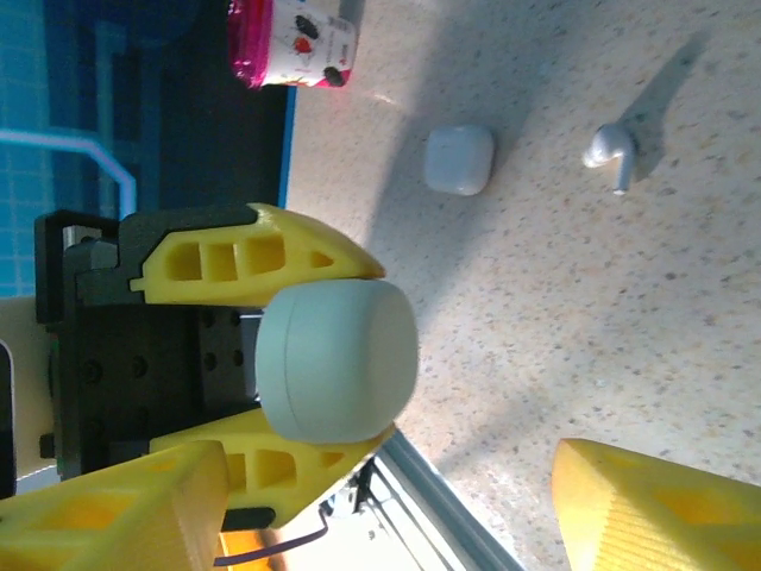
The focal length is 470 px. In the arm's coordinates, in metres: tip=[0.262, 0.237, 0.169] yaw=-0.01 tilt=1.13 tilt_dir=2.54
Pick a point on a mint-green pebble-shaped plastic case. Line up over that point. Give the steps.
Mint-green pebble-shaped plastic case: pixel (338, 357)
Going straight down, the gripper lands: right of the picture
Gap right in the picture ≈ -0.015 m
Gap up in the picture ≈ 0.020 m
Picture right, in the arm's axes = (cos(yaw), sin(yaw)) = (cos(-0.01), sin(-0.01)) = (1.000, -0.010)
Picture up, in the arm's axes = (-sin(yaw), cos(yaw)) = (0.010, 1.000)
Move = gap right × picture right + gap up × picture up = -0.015 × (1.000, -0.010) + 0.020 × (0.010, 1.000) = (-0.015, 0.020) m
New position = tip + move = (0.262, 0.237) + (-0.015, 0.020) = (0.247, 0.257) m
Length of the move = √((-0.015)² + 0.020²) = 0.025 m
Lined up already (within 0.02 m)? 0.025 ≥ 0.02, so no
